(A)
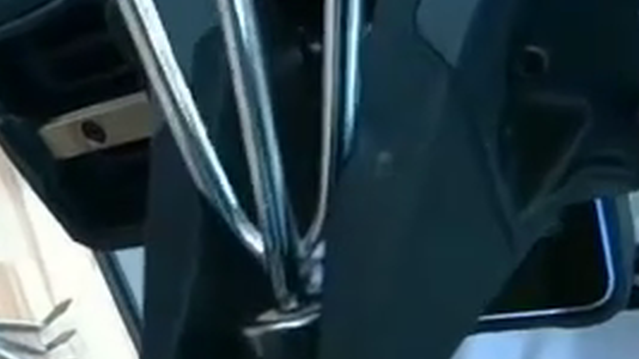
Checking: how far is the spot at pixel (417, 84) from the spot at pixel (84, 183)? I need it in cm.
~11.4 cm

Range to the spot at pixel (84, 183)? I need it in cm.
~17.5 cm

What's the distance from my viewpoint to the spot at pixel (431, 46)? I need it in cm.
~8.5 cm

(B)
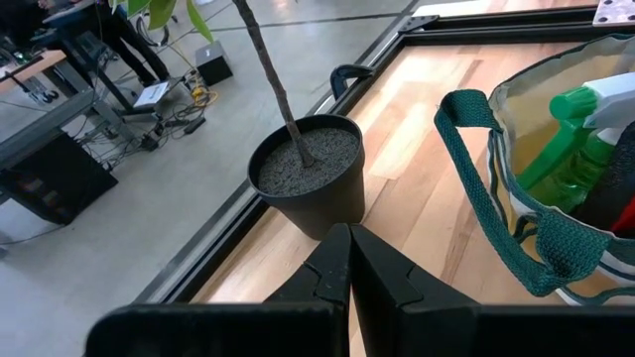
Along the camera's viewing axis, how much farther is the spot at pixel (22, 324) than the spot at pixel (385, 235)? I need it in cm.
~139.0 cm

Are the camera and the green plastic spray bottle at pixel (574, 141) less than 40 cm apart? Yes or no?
Yes

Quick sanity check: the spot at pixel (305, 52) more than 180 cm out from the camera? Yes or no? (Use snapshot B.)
Yes

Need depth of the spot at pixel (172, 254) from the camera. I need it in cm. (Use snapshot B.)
~172.1 cm

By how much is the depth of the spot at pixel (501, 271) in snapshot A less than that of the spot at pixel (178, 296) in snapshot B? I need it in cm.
26.7 cm

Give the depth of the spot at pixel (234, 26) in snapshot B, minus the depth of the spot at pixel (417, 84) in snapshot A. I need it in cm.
427.1 cm

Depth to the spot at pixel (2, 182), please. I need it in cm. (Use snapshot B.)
~197.9 cm

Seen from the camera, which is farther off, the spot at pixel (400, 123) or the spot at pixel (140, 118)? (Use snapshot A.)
The spot at pixel (140, 118)

